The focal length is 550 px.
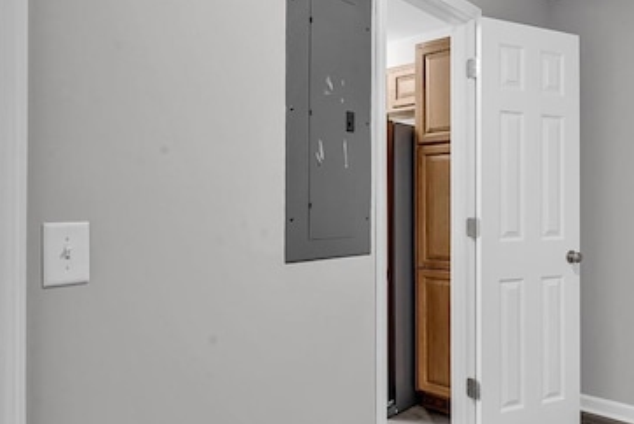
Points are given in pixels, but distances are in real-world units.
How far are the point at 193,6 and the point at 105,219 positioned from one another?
1.95 ft

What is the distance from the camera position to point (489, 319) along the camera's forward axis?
8.53ft

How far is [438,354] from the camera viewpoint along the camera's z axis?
10.8ft

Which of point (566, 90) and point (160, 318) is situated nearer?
point (160, 318)

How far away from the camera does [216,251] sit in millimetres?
1561

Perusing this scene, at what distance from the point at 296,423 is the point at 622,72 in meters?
2.66

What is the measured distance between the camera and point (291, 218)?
176cm

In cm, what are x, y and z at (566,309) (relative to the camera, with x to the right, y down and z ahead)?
(134, 52, 282)

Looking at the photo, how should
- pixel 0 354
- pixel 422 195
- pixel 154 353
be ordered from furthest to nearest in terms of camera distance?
pixel 422 195 > pixel 154 353 > pixel 0 354

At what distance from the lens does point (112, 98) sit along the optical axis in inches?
52.8

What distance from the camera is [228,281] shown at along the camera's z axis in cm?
159

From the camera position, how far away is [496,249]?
2.62m

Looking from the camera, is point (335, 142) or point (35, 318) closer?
point (35, 318)

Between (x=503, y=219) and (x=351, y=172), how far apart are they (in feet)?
3.48

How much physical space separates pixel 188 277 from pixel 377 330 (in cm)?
84

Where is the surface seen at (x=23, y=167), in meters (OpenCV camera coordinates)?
(-0.56, -0.09, 1.18)

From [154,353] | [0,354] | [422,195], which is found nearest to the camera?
[0,354]

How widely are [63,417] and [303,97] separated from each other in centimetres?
107

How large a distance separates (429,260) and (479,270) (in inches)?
29.0

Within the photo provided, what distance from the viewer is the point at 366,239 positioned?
2.03m

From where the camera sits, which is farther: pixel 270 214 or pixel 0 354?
pixel 270 214

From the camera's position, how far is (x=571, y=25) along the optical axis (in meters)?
3.24

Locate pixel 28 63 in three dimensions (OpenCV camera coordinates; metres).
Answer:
(-0.57, -0.30, 1.20)
